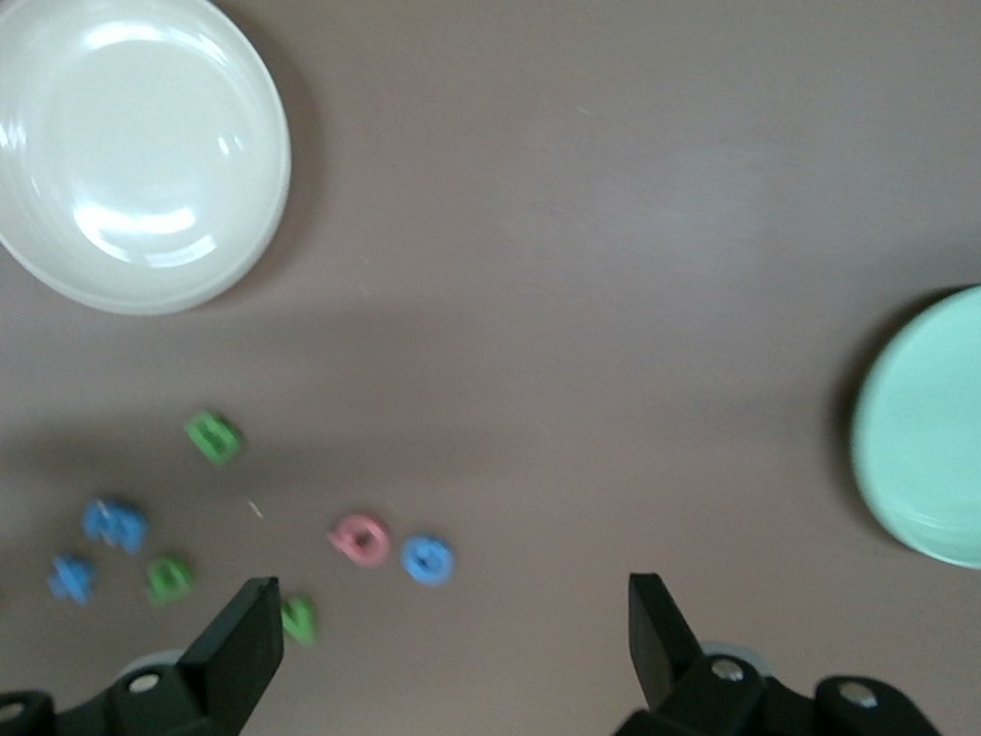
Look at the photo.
L/R of the mint green plate seen at (928, 431) w.r.t. gripper = right
the mint green plate seen at (928, 431) forward distance from tips along the approach axis = 245 mm
